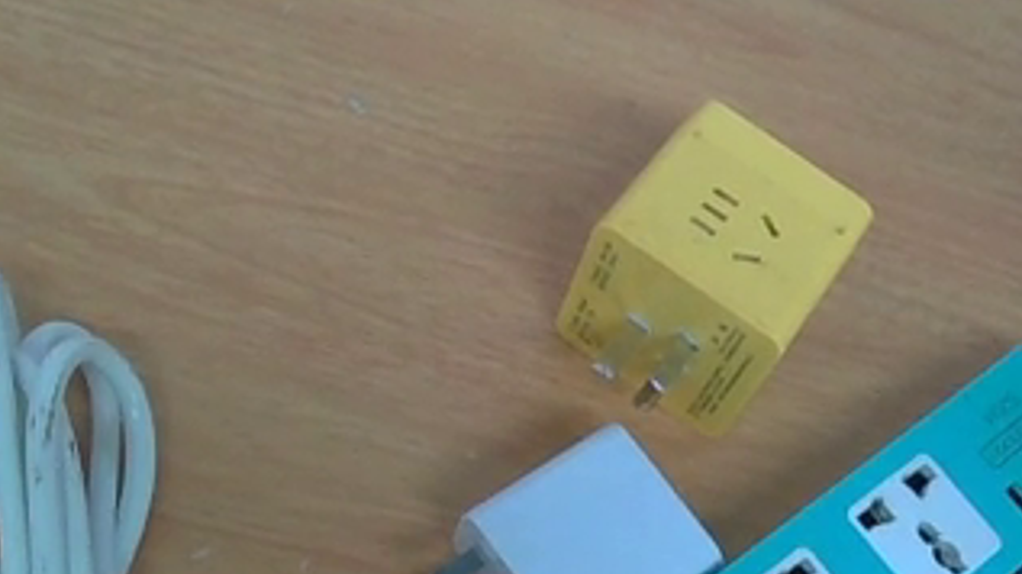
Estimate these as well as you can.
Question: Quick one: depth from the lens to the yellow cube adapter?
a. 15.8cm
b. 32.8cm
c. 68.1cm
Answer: b.

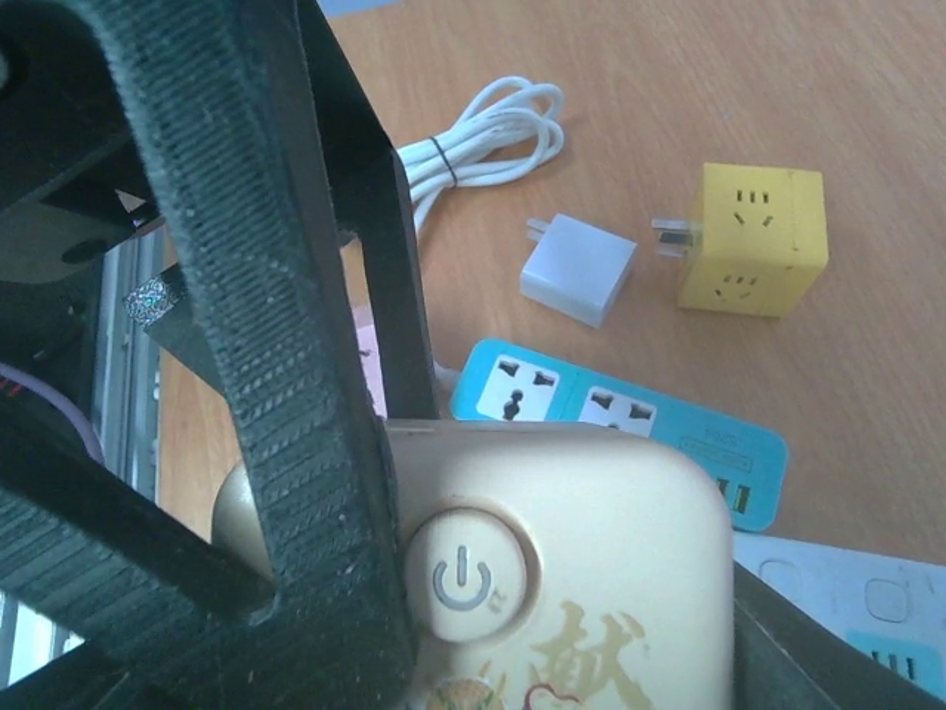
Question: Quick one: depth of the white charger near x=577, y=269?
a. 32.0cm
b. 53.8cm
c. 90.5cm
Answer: a.

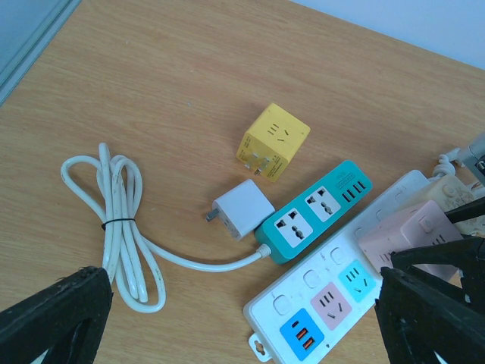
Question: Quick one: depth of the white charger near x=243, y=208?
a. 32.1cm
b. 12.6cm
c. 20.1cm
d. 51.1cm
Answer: a.

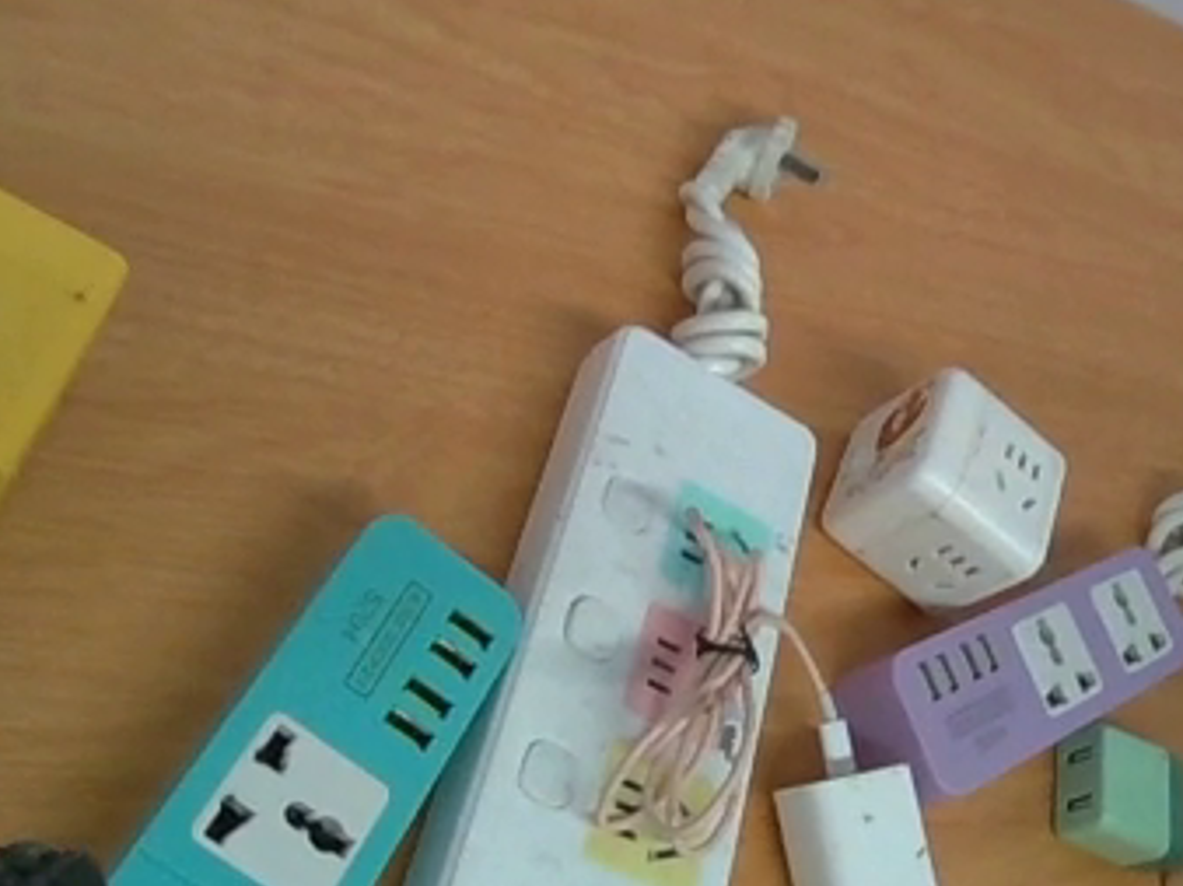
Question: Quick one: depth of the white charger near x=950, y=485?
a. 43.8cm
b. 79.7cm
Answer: a.

